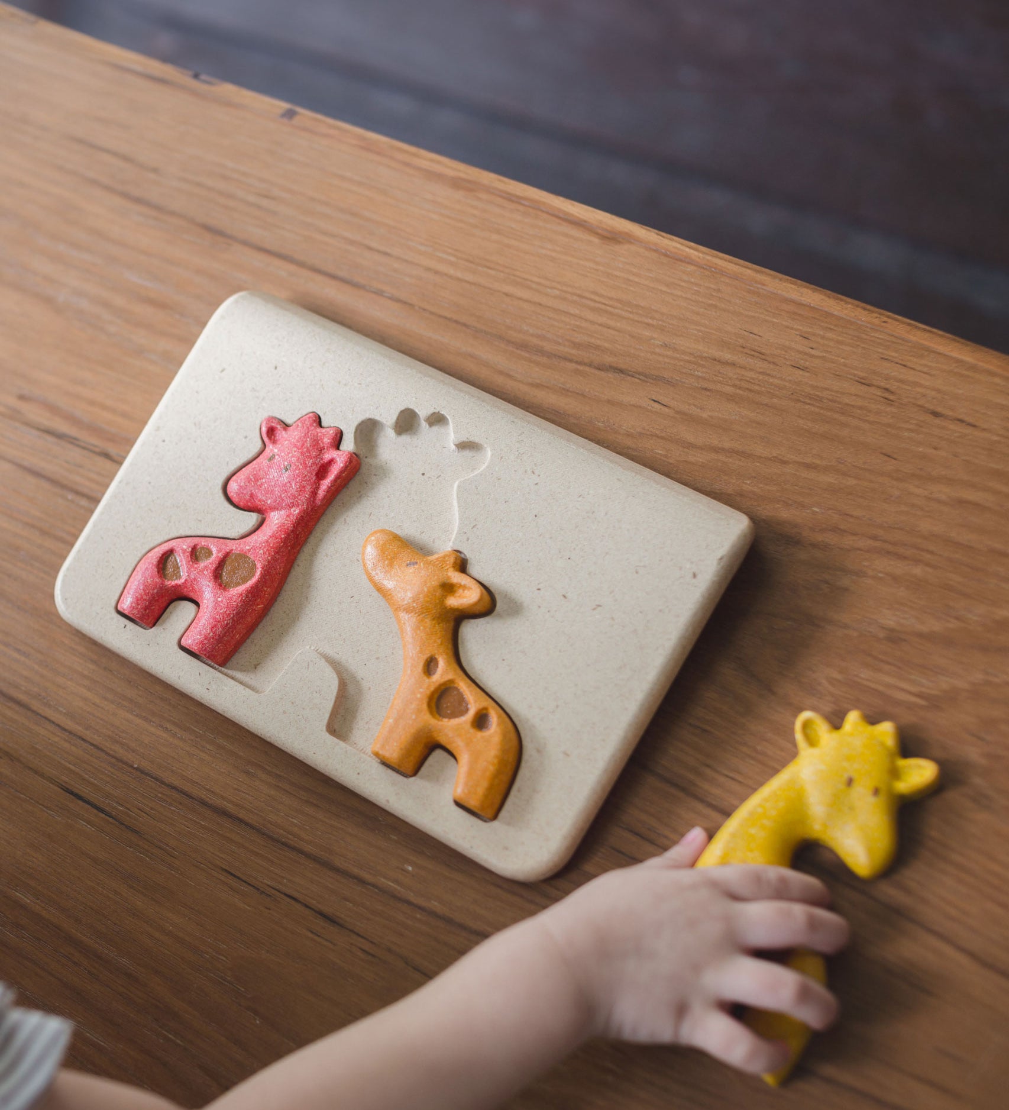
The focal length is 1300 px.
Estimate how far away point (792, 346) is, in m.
0.468
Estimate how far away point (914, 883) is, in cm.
41.4
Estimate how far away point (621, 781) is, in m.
0.440
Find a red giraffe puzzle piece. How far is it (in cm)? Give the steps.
Location: (253, 555)
Edge pixels: (151, 626), (338, 429)
Size in pixels = sqrt((338 - 151)^2 + (626 - 429)^2) = 272 px
Physical size: about 9.7 cm
Distance = focal length * physical size / size in pixels = 1300 * 9.7 / 272 = 46.4 cm
